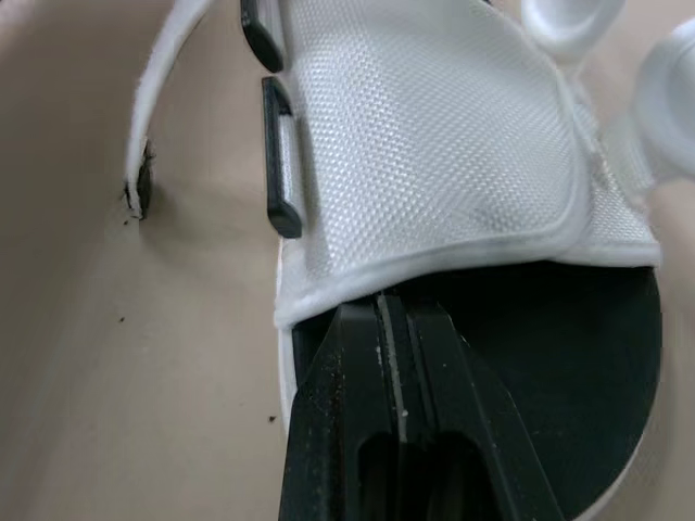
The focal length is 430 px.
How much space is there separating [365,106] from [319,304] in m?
0.04

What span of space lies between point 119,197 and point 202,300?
0.05m

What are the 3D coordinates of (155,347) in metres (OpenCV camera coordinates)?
(-0.049, 0.022, 0.108)

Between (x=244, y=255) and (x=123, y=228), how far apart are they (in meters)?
0.04

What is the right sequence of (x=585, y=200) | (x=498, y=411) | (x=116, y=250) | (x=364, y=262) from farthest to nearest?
(x=116, y=250) → (x=585, y=200) → (x=364, y=262) → (x=498, y=411)

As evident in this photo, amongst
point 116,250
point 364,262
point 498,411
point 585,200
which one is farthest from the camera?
point 116,250

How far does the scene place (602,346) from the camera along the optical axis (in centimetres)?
11.0

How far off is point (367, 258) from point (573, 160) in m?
0.06

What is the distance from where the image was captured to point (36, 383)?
102 mm

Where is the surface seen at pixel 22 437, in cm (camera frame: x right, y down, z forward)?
(-7.4, 4.0, 9.6)

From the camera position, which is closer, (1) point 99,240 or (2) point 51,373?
(2) point 51,373

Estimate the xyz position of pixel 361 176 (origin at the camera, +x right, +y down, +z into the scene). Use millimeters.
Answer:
(3, -18, 89)

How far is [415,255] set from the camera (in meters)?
0.08

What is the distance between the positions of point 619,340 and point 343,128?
9.1cm

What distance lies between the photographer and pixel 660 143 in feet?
0.32

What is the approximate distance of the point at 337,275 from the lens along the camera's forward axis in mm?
83

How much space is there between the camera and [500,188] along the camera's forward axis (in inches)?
3.54

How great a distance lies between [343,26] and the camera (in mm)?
101

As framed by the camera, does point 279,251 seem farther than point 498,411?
Yes

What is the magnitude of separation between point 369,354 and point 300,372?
3.0cm

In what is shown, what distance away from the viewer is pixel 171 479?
0.303 feet

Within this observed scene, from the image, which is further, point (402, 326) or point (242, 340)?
point (242, 340)

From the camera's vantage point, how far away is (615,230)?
0.11m
